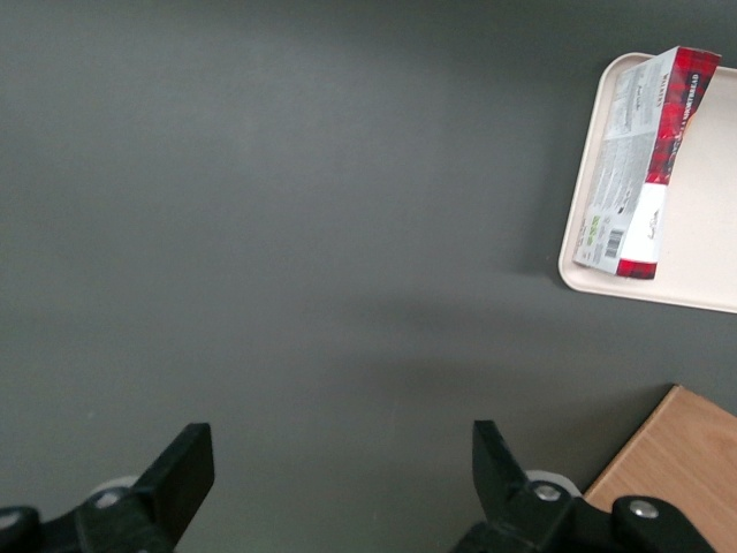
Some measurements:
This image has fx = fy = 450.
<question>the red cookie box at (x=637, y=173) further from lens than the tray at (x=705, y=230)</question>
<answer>no</answer>
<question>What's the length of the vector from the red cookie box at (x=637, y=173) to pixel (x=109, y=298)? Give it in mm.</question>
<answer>601 mm</answer>
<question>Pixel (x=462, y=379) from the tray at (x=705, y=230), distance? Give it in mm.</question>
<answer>339 mm</answer>
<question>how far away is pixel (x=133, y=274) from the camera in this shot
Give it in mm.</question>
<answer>529 mm</answer>
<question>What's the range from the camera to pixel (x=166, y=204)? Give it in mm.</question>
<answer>513 mm</answer>
